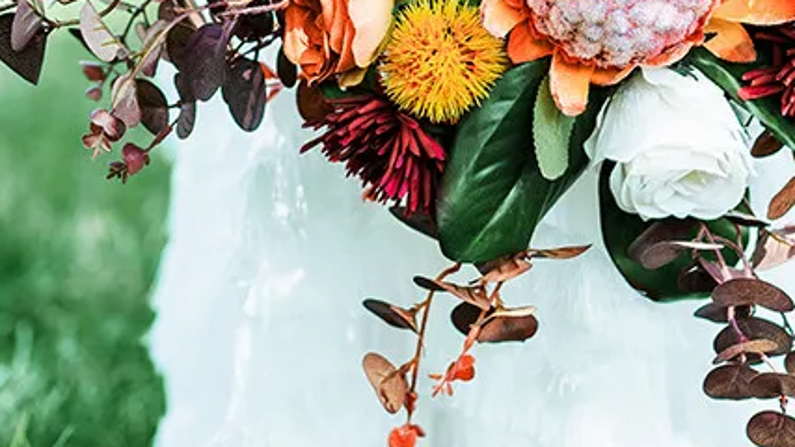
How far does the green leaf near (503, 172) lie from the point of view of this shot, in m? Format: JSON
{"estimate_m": 1.26}
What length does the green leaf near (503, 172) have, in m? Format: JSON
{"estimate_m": 0.09}
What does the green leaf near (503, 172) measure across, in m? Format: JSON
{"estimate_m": 0.05}
